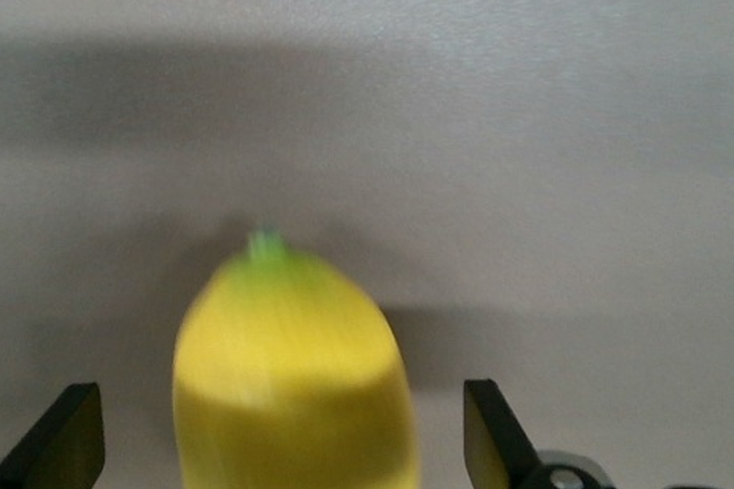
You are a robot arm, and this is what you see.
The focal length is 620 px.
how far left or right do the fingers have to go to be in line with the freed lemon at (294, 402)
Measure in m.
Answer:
right 0.004 metres
